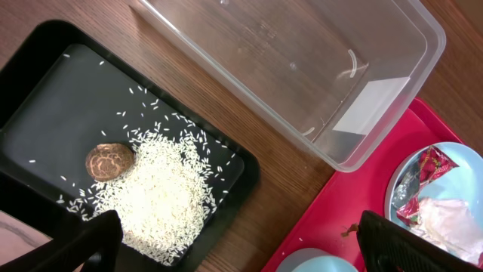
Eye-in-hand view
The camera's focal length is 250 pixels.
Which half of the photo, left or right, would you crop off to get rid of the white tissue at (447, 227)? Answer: Right
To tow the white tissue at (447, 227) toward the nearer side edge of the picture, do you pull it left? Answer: No
